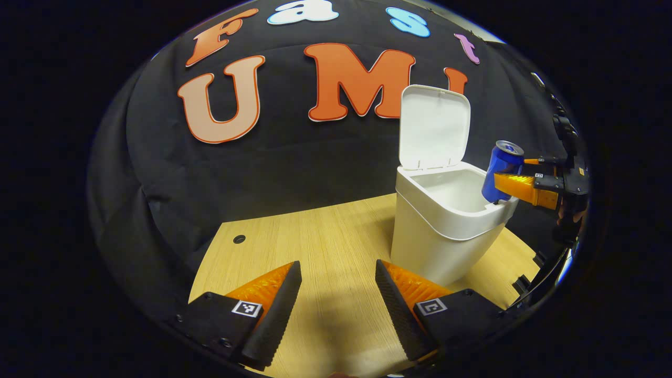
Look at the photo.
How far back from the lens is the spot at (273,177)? 531 mm
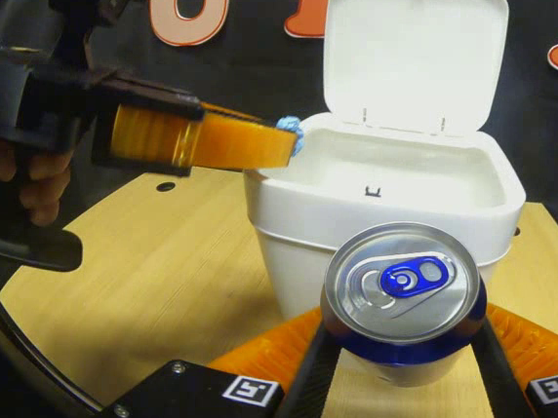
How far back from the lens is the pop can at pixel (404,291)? 100 mm
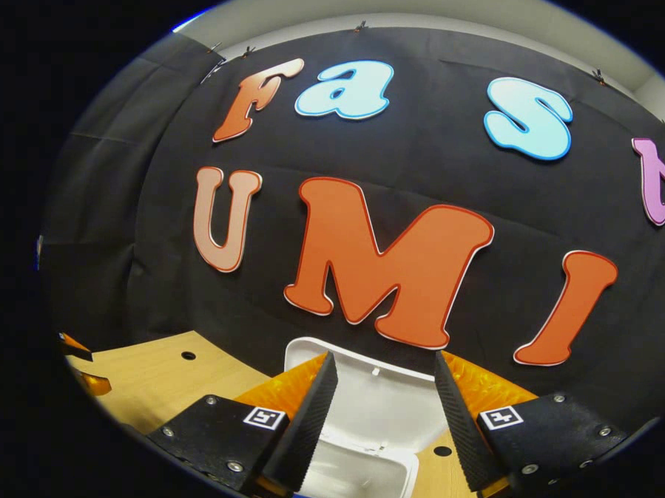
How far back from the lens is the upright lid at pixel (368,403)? 182 mm
